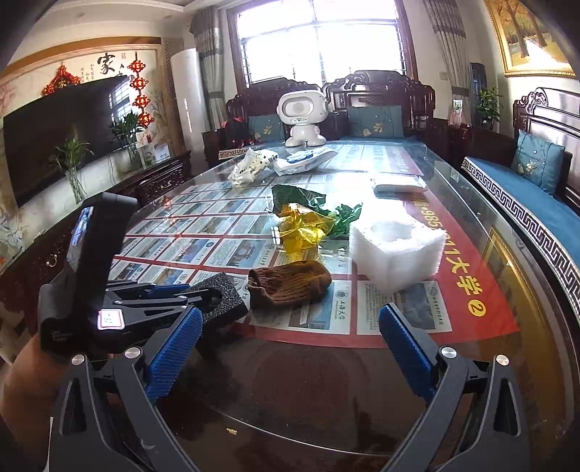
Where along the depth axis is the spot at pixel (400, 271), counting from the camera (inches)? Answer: That's 7.7 inches.
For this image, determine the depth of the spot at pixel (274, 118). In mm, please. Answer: I'd estimate 1976 millimetres.
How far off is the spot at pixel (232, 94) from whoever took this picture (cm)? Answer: 213.5 centimetres or so.
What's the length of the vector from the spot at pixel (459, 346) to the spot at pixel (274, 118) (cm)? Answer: About 229.2 centimetres, straight-line.
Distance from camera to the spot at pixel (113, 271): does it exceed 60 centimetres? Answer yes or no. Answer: No.
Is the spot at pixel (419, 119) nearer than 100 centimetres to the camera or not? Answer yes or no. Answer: No.
